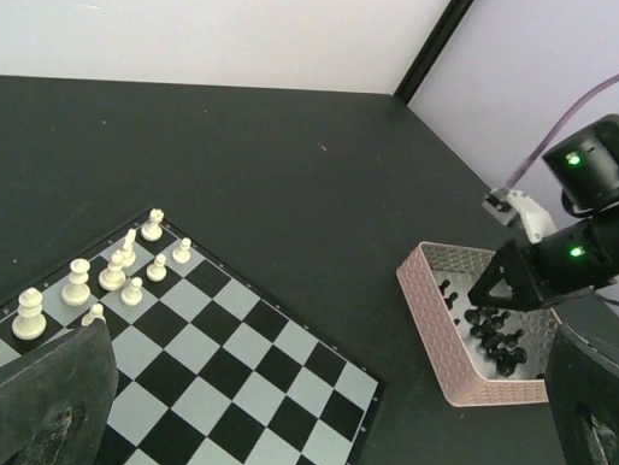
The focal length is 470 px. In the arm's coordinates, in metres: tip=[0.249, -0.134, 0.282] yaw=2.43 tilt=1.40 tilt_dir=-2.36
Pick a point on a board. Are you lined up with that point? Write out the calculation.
Board: at (233, 390)
Going straight down, the gripper lands: below the image
Offset right in the image ≈ 0.033 m
Offset up in the image ≈ 0.138 m
Image right, in the arm's axes = (cos(yaw), sin(yaw)) = (cos(2.43), sin(2.43)) = (-0.757, 0.653)
Image up, in the arm's axes = (-sin(yaw), cos(yaw)) = (-0.653, -0.757)
Move = offset right × image right + offset up × image up = 0.033 × (-0.757, 0.653) + 0.138 × (-0.653, -0.757) = (-0.115, -0.083) m
Goal = tip + move = (0.249, -0.134) + (-0.115, -0.083) = (0.134, -0.217) m
Distance to move = √((-0.115)² + (-0.083)²) = 0.142 m
Lined up (within 0.02 m)? 0.142 ≥ 0.02, so no
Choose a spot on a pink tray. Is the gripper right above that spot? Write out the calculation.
Pink tray: at (465, 375)
Going straight down, the gripper lands: below the image
Offset right in the image ≈ 0.243 m
Offset up in the image ≈ 0.196 m
Image right, in the arm's axes = (cos(yaw), sin(yaw)) = (cos(2.43), sin(2.43)) = (-0.757, 0.653)
Image up, in the arm's axes = (-sin(yaw), cos(yaw)) = (-0.653, -0.757)
Move = offset right × image right + offset up × image up = 0.243 × (-0.757, 0.653) + 0.196 × (-0.653, -0.757) = (-0.312, 0.010) m
Goal = tip + move = (0.249, -0.134) + (-0.312, 0.010) = (-0.063, -0.124) m
Distance to move = √((-0.312)² + 0.010²) = 0.312 m
Lined up (within 0.02 m)? 0.312 ≥ 0.02, so no
